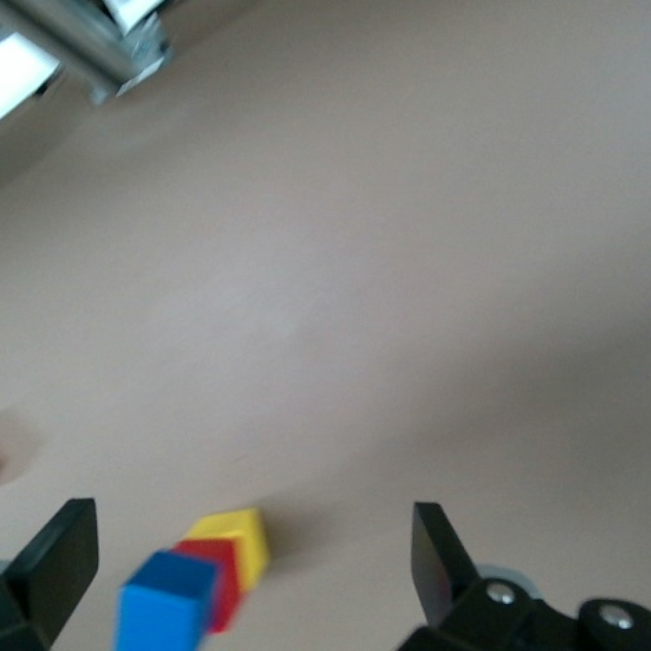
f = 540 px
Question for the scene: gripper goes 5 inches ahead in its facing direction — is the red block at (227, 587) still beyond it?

yes

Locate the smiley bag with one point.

There isn't a smiley bag in this view.

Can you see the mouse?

no

